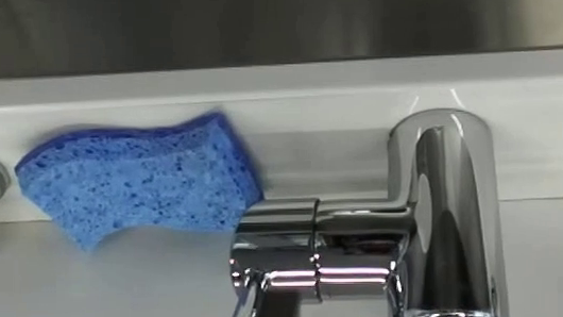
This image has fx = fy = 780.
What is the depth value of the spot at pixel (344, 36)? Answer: Around 41.7 centimeters.
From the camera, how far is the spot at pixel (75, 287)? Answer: Around 43.0 centimeters.
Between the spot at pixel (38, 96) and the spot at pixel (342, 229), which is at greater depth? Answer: The spot at pixel (38, 96).
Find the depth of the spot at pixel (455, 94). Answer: Around 36.7 centimeters.
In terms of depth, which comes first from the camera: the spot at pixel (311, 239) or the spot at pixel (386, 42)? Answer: The spot at pixel (311, 239).
